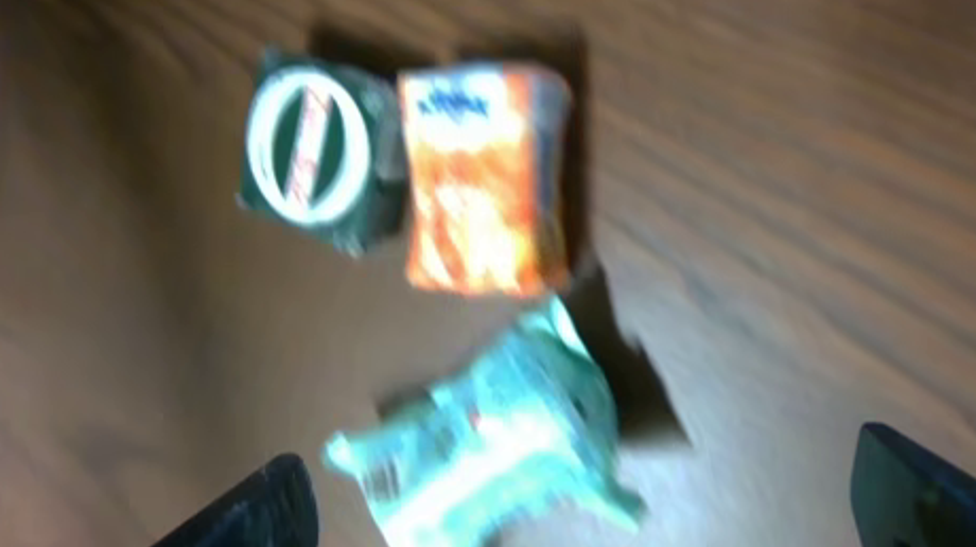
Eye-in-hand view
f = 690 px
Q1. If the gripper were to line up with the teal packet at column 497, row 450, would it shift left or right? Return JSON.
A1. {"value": "left"}

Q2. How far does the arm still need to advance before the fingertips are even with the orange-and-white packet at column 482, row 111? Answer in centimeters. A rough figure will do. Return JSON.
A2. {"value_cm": 15}

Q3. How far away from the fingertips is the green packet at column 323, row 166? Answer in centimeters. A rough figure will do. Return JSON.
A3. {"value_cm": 20}

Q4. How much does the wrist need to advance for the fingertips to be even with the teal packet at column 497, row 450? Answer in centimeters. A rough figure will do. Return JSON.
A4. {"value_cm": 11}

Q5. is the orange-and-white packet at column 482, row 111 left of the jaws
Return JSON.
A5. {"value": true}

